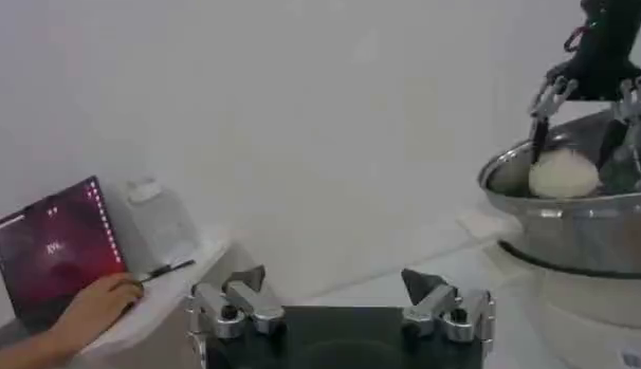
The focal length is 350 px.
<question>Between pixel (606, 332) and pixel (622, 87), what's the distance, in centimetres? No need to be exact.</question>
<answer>26 cm</answer>
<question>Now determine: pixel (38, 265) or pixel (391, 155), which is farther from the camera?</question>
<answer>pixel (38, 265)</answer>
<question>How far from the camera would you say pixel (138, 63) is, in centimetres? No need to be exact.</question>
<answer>75 cm</answer>
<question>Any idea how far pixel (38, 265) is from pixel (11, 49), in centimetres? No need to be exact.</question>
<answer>52 cm</answer>
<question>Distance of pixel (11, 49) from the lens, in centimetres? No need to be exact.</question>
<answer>79 cm</answer>
